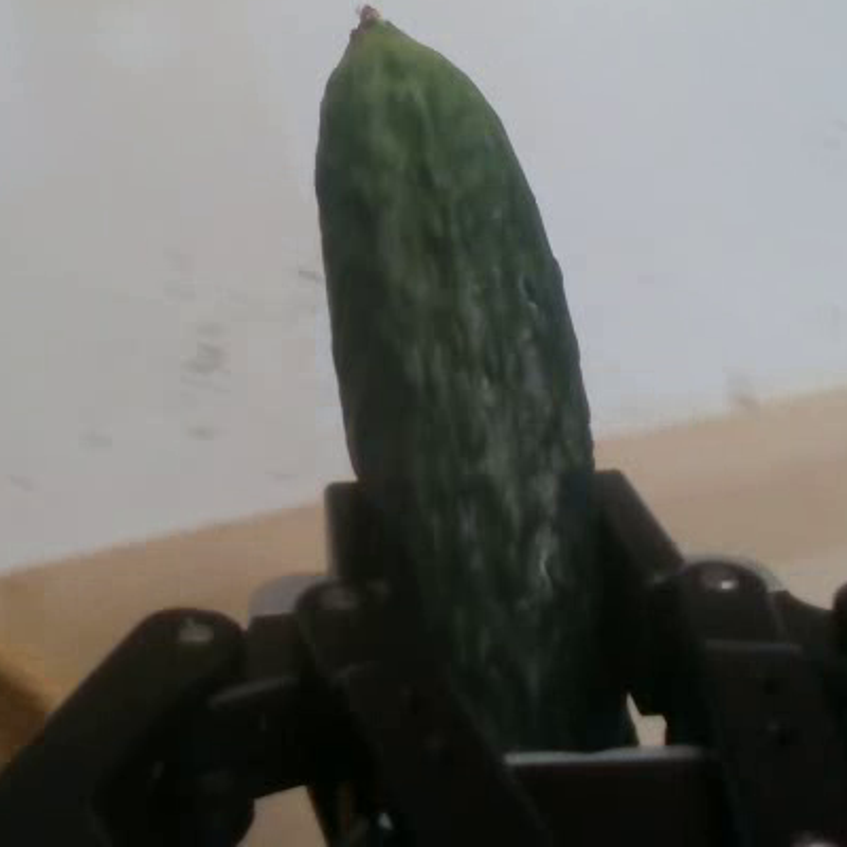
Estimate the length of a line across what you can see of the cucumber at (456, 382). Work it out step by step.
Actual span ≈ 3.1 cm
Opposite edges: (342, 402), (578, 362)
Span in the image = sqrt((578 - 342)^2 + (402 - 362)^2) = 239 px
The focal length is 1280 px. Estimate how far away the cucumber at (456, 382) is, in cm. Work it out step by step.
Distance from the camera = focal length * actual span / span in the image = 1280 * 3.1 / 239 = 16.6 cm
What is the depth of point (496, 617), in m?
0.149
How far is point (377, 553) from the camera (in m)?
0.149
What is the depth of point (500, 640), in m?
0.149
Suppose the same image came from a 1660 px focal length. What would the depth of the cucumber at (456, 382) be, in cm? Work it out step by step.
Distance from the camera = focal length * actual span / span in the image = 1660 * 3.1 / 239 = 21.5 cm
